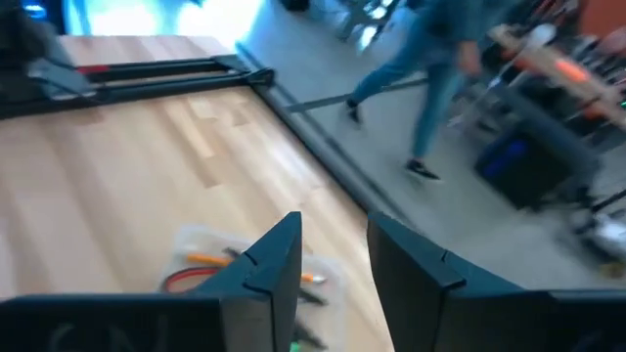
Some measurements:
1. Looking at the image, does the orange pencil at pixel (211, 259) sit to the right of the end effector?
a. Yes
b. No
b.
2. how far ahead along the gripper direction is the orange pencil at pixel (211, 259)
a. 43.2 cm
b. 23.2 cm
b.
